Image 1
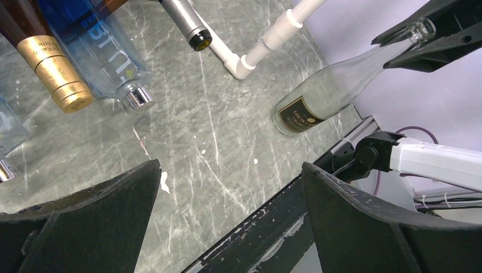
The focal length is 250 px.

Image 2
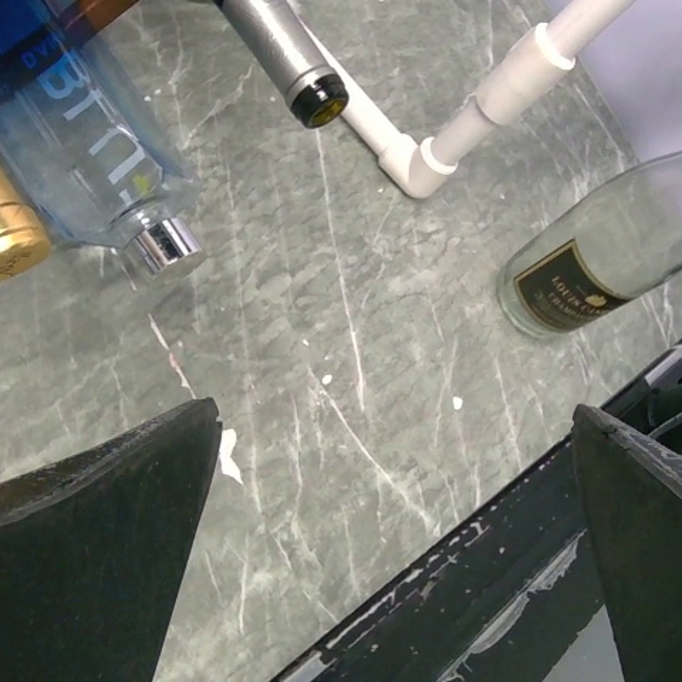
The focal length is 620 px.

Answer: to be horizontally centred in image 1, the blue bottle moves right.
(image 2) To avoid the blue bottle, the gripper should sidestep right.
